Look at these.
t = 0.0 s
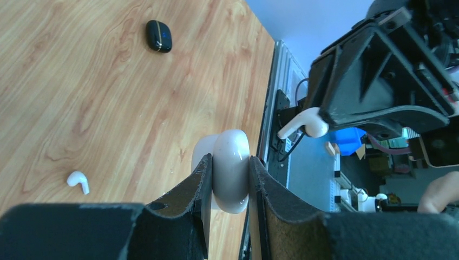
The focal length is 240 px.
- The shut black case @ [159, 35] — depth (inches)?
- 15.3 in
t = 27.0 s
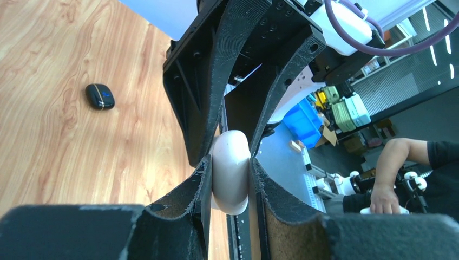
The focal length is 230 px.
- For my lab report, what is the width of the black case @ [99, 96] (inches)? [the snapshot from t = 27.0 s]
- 1.6 in
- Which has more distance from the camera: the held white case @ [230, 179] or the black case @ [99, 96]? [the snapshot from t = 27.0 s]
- The black case
